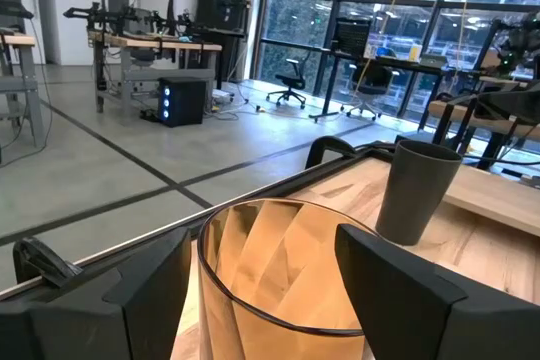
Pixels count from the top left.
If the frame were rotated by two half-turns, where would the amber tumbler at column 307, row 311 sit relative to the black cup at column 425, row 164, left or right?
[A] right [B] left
[B]
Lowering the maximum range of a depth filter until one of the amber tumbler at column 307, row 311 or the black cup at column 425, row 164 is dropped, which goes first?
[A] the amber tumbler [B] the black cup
[B]
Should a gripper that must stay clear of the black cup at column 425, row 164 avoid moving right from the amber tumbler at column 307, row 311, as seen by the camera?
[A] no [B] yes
[B]
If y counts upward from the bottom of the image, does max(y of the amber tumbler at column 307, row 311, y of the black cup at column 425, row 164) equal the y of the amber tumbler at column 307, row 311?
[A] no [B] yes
[A]
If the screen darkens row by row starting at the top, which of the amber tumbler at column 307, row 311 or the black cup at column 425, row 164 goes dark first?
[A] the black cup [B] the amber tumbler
[A]
